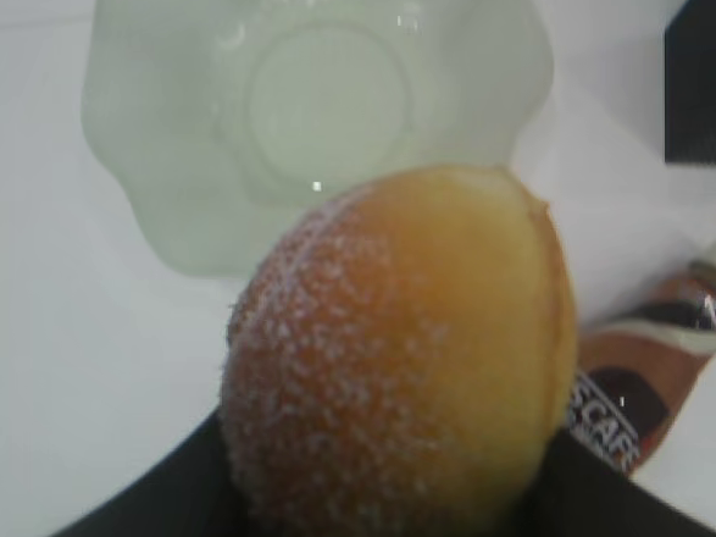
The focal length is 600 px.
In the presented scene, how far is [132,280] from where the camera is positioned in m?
0.328

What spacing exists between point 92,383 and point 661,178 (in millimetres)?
315

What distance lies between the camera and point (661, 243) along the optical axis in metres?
0.303

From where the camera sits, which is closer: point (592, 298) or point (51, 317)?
point (592, 298)

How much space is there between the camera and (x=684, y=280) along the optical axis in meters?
0.268

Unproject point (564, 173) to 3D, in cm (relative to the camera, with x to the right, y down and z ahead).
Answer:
(10.7, -4.9, 31.1)

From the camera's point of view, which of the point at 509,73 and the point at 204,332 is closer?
the point at 509,73

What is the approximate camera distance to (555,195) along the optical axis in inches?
12.20

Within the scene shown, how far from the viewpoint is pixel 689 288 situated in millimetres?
263

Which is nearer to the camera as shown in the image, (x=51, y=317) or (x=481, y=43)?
(x=481, y=43)

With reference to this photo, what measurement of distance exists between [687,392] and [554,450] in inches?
8.16

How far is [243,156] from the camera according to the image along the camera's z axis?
0.327 meters

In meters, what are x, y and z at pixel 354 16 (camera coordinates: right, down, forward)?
(-0.002, -0.139, 0.326)

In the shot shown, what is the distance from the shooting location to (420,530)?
0.237 feet

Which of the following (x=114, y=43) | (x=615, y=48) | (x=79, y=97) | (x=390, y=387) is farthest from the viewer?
(x=79, y=97)

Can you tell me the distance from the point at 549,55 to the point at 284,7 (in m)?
0.147

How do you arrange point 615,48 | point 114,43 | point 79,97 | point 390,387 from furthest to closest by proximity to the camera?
point 79,97, point 615,48, point 114,43, point 390,387

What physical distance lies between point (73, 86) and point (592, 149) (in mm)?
289

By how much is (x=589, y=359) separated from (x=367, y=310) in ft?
0.670

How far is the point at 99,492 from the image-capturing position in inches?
12.48

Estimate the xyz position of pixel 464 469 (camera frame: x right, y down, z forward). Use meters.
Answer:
(0.013, 0.024, 0.073)

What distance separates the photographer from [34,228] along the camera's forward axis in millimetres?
337
